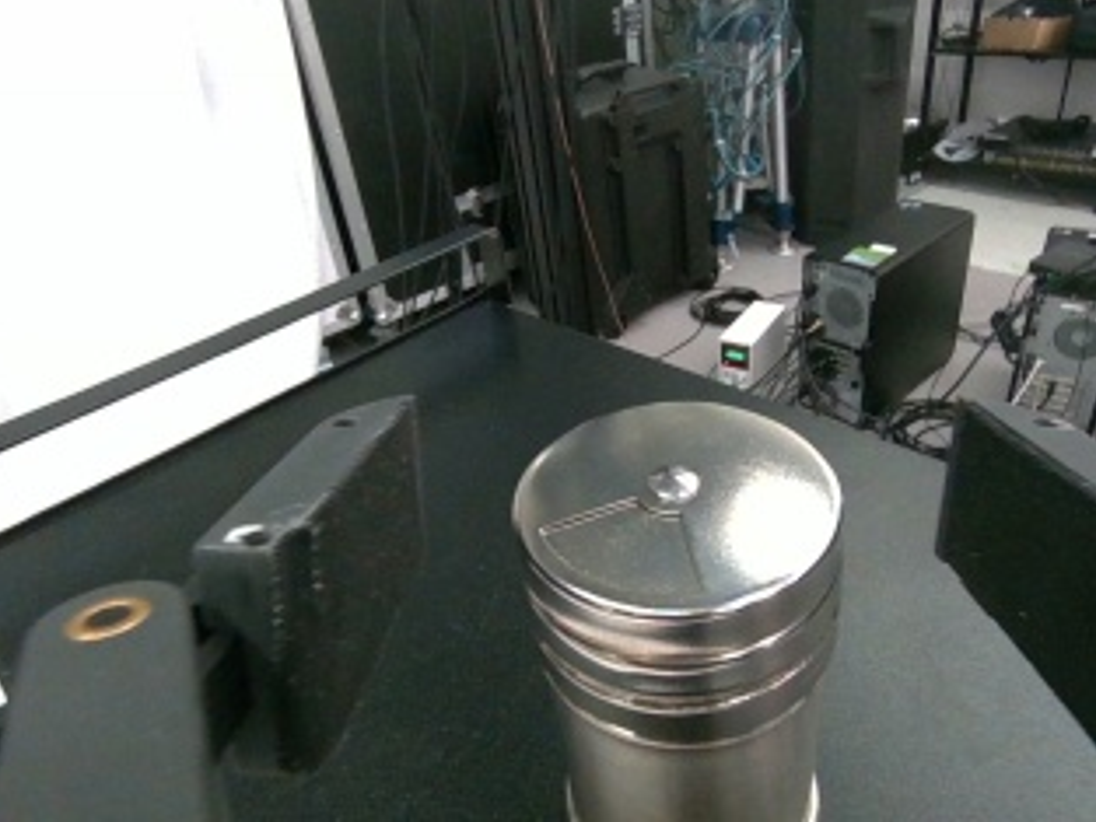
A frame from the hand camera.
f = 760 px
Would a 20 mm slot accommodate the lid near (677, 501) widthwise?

no

